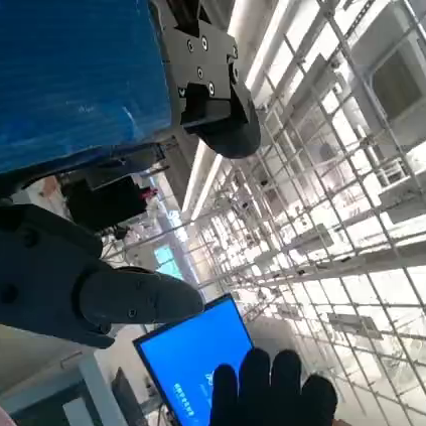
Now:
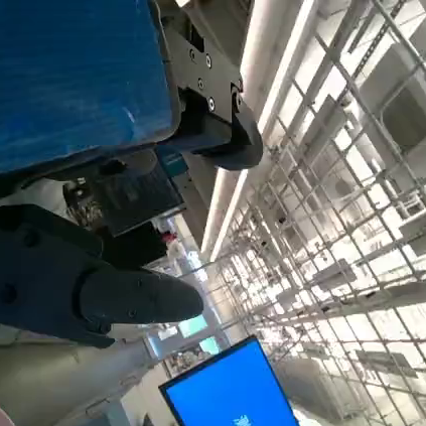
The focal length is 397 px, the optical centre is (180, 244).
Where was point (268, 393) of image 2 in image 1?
[240, 350]
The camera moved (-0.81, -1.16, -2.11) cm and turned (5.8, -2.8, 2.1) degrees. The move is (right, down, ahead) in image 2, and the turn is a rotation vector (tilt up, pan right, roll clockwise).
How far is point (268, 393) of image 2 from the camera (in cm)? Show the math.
In image 1: (240, 350)
Lens distortion: small
With the camera's turn undone = (240, 350) rotated by (-5.8, 2.8, -2.1) degrees = (267, 393)
Parallax in x = 267 − 268 = -1 px, too small to triangulate
Depth ≈ 115.4 cm
